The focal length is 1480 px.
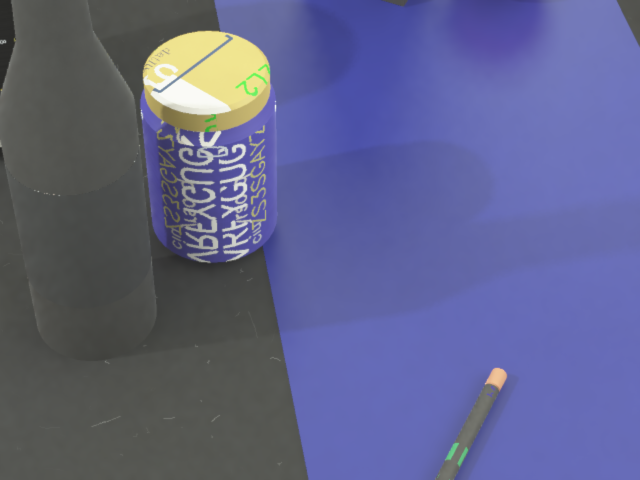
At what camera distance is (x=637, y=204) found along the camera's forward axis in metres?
0.799

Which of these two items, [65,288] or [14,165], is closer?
[14,165]

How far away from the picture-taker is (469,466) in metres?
0.682

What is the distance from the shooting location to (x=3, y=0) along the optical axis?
2.408 ft

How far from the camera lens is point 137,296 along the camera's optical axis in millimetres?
706

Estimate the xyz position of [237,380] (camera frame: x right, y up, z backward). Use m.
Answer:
(-0.040, -0.068, -0.715)

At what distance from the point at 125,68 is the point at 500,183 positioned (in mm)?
233

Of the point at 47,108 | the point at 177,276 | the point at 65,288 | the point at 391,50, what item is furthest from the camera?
the point at 391,50

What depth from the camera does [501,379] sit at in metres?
0.708

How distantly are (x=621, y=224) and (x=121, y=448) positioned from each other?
29.3cm

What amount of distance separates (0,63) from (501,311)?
0.287m

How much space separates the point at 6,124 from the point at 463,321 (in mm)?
252

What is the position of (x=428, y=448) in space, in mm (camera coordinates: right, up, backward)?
(51, -97, -689)

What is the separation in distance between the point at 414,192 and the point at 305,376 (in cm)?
13.9

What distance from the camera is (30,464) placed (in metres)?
0.680

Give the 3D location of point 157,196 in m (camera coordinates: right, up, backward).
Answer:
(-0.082, 0.022, -0.742)

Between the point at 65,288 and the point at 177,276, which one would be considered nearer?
the point at 65,288

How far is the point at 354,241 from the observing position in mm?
778

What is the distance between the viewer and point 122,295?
2.282 ft

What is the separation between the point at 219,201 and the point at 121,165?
9.3 centimetres

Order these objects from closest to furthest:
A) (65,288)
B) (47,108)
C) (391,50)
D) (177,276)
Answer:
(47,108)
(65,288)
(177,276)
(391,50)

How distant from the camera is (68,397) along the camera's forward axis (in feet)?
2.318

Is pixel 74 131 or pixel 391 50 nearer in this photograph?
pixel 74 131
